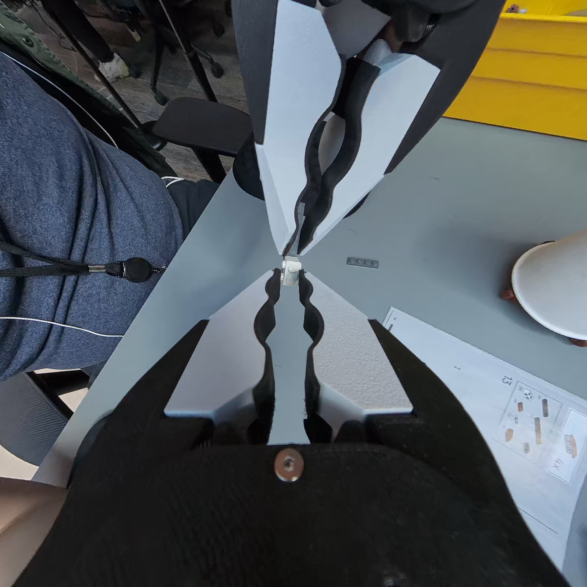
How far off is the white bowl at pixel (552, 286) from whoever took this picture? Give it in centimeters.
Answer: Around 18.8 centimeters.
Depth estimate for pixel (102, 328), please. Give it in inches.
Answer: Around 12.0 inches.
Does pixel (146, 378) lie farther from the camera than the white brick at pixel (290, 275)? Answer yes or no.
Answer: No.
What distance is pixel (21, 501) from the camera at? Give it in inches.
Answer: Around 8.1 inches.
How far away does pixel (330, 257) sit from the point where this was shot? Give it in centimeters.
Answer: Around 28.0 centimeters.
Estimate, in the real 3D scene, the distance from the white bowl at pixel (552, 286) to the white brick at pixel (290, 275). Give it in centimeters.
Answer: Around 20.4 centimeters.
